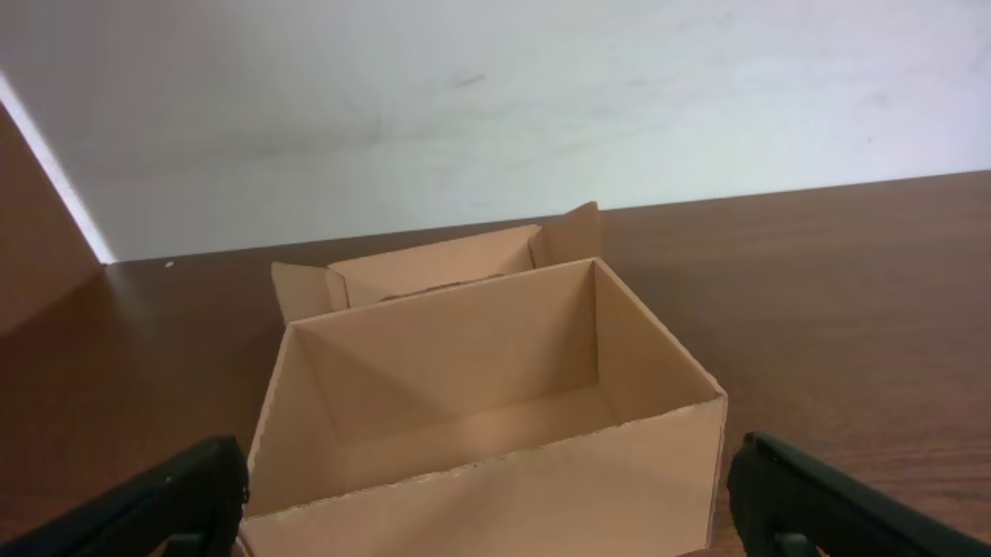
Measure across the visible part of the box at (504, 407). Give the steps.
Actual span ≈ 19.8 cm
Edges: (264, 407), (725, 407)
Span in the image = 725 − 264 = 461 px
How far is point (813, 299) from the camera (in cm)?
41.0
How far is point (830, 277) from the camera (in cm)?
43.4
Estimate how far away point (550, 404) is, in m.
0.346
